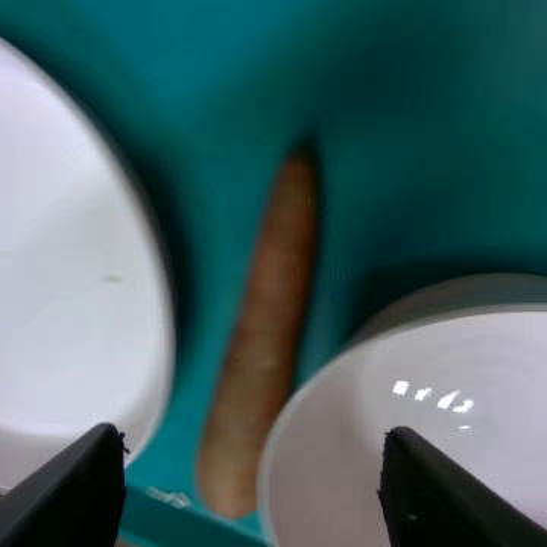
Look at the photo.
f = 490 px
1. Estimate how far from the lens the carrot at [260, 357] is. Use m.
Depth: 0.144m.
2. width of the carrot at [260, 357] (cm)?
Around 1.9cm, I'd say.
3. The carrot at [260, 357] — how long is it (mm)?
I'd say 117mm.
